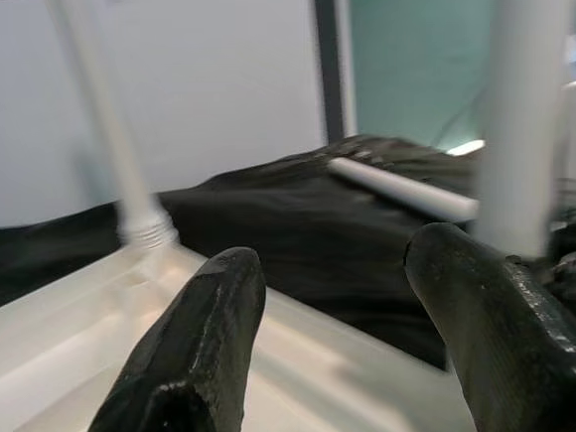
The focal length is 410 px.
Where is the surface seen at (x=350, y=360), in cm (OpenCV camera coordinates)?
(4.2, 9.7, 26.9)

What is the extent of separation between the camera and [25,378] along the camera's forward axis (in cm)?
29.7

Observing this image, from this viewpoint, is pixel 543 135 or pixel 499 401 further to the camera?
pixel 543 135

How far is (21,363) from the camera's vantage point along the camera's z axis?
0.311 meters

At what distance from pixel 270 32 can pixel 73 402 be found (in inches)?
27.84

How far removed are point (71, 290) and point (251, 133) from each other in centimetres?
49.7

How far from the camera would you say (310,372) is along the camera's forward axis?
0.269 metres

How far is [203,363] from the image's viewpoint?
61 millimetres

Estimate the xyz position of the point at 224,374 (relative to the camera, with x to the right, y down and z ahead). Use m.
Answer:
(-0.010, 0.027, 0.068)

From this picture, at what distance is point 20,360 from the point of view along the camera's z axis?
31.4cm

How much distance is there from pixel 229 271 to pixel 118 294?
1.038 feet

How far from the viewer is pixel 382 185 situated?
1.621 ft

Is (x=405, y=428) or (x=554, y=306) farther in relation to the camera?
(x=405, y=428)

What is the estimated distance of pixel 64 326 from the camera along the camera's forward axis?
1.109ft

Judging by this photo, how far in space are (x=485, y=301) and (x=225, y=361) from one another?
4.5cm

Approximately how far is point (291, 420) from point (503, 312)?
8.47 inches

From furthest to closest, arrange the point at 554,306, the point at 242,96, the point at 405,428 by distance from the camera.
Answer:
the point at 242,96 → the point at 405,428 → the point at 554,306

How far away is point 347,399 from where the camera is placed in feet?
0.819

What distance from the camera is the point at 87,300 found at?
35.8 centimetres

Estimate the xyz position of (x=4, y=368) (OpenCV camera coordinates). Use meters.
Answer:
(-0.211, 0.114, 0.307)

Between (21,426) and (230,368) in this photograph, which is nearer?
(230,368)

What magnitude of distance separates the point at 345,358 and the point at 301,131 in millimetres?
647

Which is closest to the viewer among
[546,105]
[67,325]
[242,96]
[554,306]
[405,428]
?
[554,306]
